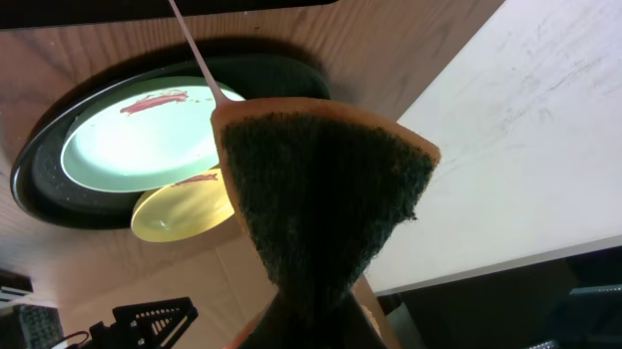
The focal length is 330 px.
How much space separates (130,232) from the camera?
1.847ft

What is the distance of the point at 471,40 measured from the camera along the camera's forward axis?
52.1 cm

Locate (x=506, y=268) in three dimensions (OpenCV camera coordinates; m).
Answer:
(0.385, 0.186, 0.629)

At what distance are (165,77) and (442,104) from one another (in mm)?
517

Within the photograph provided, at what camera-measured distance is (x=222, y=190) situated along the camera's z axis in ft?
1.749

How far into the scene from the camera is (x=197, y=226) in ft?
1.872

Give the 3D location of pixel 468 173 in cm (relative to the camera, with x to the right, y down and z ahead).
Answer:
(30.5, -0.3, 62.1)

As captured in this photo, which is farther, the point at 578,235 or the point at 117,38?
the point at 578,235

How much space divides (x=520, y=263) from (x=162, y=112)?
0.652 m

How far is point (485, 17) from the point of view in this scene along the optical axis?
46.2 cm

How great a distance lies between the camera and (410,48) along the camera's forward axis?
441mm

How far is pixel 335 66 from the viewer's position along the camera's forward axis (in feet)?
1.289

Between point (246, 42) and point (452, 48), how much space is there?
36.6cm

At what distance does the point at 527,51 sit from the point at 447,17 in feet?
0.448

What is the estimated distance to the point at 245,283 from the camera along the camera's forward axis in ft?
3.301

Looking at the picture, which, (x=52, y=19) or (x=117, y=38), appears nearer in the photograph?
(x=52, y=19)

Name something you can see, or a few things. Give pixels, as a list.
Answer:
- sponge (321,184)

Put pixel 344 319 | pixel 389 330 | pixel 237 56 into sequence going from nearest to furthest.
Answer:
pixel 344 319 → pixel 237 56 → pixel 389 330
